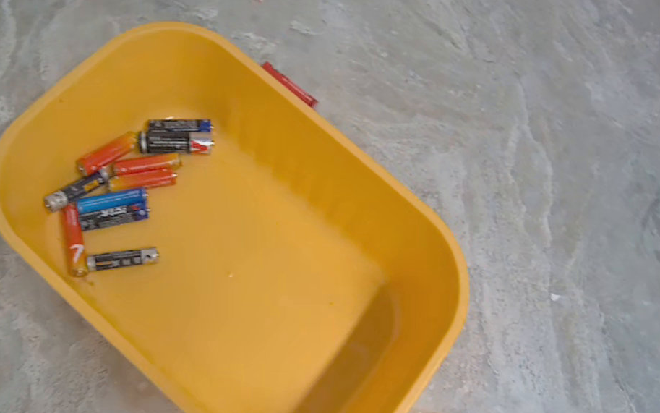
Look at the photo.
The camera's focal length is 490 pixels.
the spot at 280,159 z distance from camera (cm) = 32.4
the spot at 7,27 camera range (cm) = 34.0
the spot at 150,311 depth (from camera) (cm) = 27.7
real distance the spot at 316,126 to the spot at 280,159 (cm) = 4.5
distance from the spot at 7,27 to the spot at 150,311 (cm) = 21.8
range the spot at 107,111 to the spot at 267,309 (cm) = 14.8
viewer distance to the spot at 191,286 (cm) = 29.0
